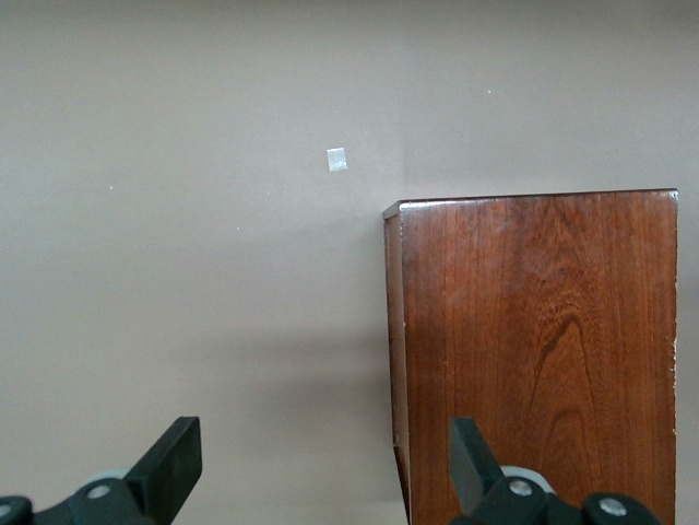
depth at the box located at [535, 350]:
393 mm
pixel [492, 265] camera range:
386 mm
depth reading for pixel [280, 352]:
604 mm
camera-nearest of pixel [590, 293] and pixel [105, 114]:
Pixel [590, 293]
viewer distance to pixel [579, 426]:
400 mm
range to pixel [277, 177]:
585 mm
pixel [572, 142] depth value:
583 mm
